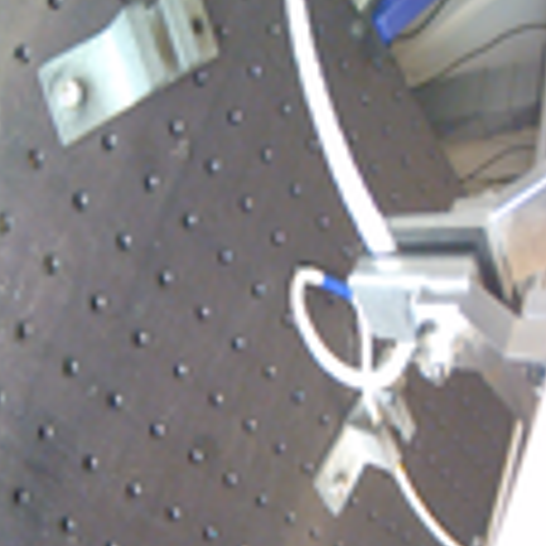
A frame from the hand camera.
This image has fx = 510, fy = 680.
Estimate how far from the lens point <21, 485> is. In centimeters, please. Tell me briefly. The z-distance from the camera to point <21, 485> is 20 cm.
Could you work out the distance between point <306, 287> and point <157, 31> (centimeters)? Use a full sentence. The vector from point <306, 287> to point <157, 31> has a length of 14 cm.
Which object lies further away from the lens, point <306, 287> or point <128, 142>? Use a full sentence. Between point <306, 287> and point <128, 142>, the greater distance from the camera belongs to point <306, 287>.
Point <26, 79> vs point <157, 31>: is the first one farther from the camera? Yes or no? No.
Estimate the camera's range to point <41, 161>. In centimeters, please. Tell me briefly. The depth of point <41, 161> is 21 cm.
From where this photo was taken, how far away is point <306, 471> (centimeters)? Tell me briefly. The scene depth at point <306, 471> is 30 cm.
